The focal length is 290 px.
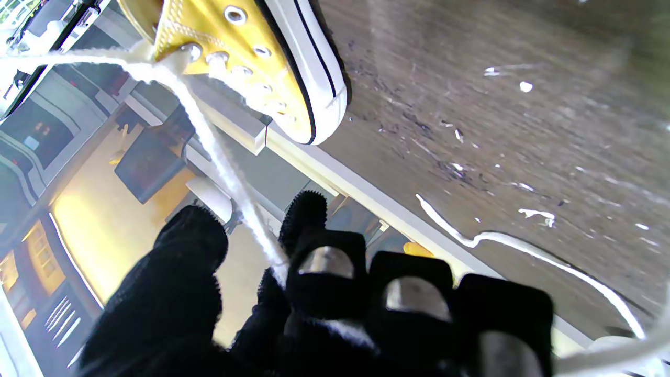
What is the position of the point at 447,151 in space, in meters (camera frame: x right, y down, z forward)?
(0.080, -0.034, 0.185)

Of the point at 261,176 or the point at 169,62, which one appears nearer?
the point at 169,62

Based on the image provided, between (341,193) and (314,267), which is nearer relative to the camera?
(314,267)

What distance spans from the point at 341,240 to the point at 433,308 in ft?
0.094

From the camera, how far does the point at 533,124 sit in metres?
0.113

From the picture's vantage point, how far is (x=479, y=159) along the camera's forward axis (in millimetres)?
166

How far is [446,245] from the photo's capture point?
0.398m

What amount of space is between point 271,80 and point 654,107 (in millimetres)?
147

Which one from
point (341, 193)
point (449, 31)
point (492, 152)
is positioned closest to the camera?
point (449, 31)

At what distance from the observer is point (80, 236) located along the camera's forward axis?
562 mm

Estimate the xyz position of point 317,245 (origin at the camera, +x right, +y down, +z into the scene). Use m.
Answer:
(-0.002, 0.012, 0.078)

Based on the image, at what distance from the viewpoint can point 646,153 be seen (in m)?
0.089

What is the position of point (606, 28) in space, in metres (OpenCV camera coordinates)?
(0.069, -0.043, 0.069)

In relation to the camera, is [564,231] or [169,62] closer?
[169,62]

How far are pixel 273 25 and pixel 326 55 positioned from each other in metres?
0.044

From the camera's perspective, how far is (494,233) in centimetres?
25.5

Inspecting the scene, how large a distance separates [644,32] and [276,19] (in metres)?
0.119

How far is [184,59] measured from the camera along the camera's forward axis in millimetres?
123

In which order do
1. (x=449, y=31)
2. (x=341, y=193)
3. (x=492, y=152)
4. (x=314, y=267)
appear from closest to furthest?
(x=314, y=267) → (x=449, y=31) → (x=492, y=152) → (x=341, y=193)

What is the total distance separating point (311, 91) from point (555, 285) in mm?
275

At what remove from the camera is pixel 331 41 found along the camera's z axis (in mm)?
168

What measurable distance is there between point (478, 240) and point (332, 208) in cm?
24.1

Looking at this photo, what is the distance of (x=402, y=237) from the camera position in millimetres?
442
